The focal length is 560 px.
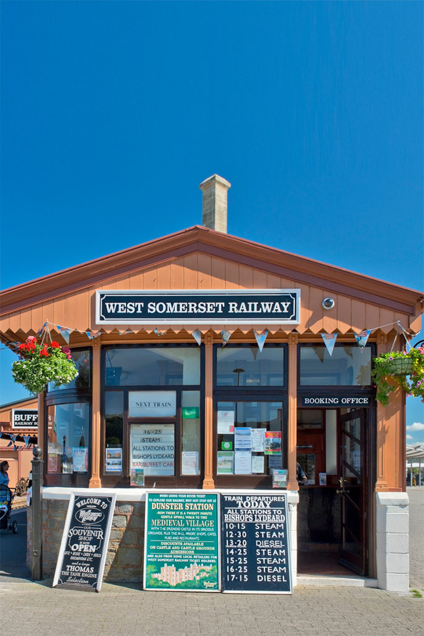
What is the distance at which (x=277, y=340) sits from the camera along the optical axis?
7.78m

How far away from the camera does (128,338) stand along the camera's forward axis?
25.9 feet

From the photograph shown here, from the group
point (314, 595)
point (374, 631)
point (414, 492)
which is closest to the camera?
point (374, 631)

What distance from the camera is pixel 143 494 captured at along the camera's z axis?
24.3 ft

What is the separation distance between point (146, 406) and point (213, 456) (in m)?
1.17

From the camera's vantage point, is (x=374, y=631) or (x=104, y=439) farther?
(x=104, y=439)

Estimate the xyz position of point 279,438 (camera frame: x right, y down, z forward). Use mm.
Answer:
(930, 1674, 7699)

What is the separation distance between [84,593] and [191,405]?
8.82 feet

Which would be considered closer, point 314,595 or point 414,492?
point 314,595

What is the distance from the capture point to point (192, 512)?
7.23 meters

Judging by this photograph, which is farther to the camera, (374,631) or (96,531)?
(96,531)

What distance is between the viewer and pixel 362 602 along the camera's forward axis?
21.6ft

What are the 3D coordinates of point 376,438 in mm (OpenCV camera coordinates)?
(2239, 1635, 7559)

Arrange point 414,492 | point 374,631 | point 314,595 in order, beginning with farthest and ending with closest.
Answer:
point 414,492 > point 314,595 > point 374,631

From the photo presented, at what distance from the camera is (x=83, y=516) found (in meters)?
7.29

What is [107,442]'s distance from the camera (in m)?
7.82

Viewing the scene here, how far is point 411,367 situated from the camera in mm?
7141

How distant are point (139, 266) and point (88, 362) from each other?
1596 mm

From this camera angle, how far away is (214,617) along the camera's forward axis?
5.93 metres

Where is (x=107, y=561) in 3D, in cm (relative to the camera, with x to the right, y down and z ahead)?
(-138, 320, 729)

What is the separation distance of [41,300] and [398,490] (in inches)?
218

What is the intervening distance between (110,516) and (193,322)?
2746 millimetres

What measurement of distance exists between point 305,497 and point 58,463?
4368 mm
